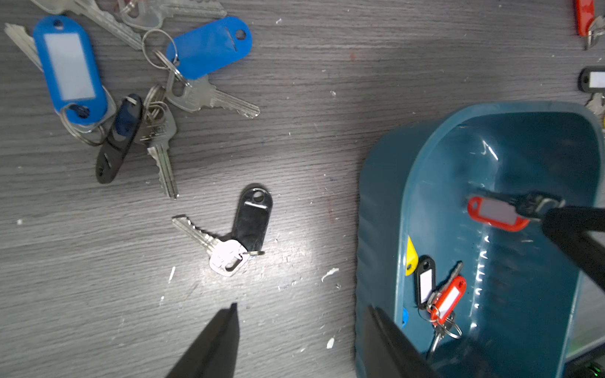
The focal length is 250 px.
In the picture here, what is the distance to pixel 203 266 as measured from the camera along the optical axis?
0.164 m

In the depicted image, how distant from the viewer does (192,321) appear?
169mm

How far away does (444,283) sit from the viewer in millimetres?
239

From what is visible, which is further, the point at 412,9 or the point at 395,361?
the point at 412,9

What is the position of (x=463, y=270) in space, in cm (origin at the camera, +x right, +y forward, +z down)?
(15.3, 24.3, 7.2)

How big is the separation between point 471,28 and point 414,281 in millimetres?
199

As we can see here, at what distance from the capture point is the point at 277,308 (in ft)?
0.621

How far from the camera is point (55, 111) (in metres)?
0.123

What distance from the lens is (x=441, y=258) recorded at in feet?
0.755

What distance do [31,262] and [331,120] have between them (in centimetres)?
19.4

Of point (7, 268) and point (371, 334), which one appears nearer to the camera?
point (371, 334)

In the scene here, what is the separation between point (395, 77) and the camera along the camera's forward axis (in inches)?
7.17

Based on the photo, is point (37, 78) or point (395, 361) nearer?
point (395, 361)

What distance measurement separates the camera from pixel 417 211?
0.210m

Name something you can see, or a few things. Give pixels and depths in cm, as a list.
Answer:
- red tag (496,213): 19.6 cm

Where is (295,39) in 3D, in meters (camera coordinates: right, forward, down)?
(-0.005, 0.155, -0.088)

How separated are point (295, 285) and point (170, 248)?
92 millimetres

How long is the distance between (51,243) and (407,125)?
23.1cm
